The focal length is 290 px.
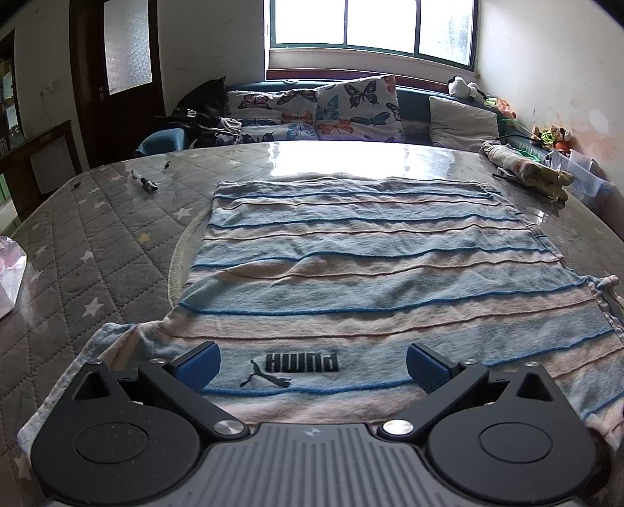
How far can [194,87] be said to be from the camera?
64.06 inches

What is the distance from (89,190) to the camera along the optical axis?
1.334 feet

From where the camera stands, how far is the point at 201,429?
0.202 feet

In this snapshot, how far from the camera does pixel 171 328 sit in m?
0.178

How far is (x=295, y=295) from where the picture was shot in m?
0.222

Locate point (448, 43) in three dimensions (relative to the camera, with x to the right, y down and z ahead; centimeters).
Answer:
(136.7, -233.7, 198.8)

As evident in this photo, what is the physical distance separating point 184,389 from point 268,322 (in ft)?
0.396

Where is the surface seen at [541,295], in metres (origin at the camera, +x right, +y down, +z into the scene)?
(0.219, 0.021, 0.213)

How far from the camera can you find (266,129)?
1.561 meters

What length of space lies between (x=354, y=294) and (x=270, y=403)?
0.110 meters

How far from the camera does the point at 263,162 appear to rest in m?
0.448

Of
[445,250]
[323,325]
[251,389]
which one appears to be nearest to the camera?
[251,389]

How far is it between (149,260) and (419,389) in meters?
0.259

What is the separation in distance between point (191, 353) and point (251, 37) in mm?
2166

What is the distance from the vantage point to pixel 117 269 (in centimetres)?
24.2

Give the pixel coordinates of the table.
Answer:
(97, 242)

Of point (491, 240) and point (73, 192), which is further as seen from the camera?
point (73, 192)

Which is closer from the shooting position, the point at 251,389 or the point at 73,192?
the point at 251,389

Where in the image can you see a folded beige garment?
(526, 166)
